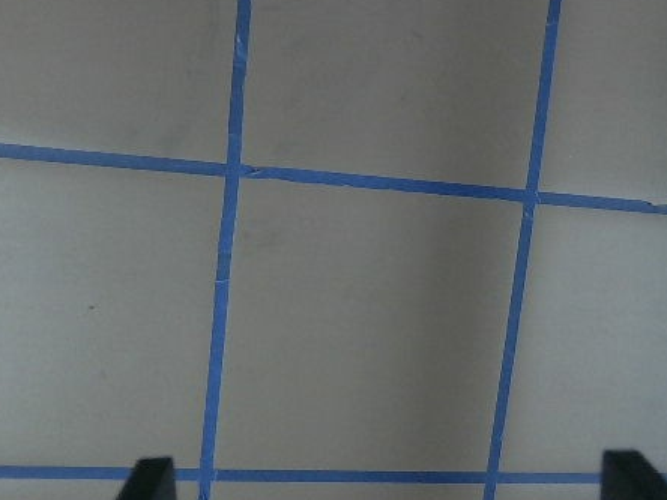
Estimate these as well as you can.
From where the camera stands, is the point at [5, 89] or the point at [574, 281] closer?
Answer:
The point at [5, 89]
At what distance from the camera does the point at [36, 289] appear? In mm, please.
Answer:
About 504 mm
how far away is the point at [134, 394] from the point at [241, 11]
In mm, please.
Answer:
About 293 mm
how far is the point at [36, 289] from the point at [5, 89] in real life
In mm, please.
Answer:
About 142 mm
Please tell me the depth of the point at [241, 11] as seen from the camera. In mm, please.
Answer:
About 493 mm
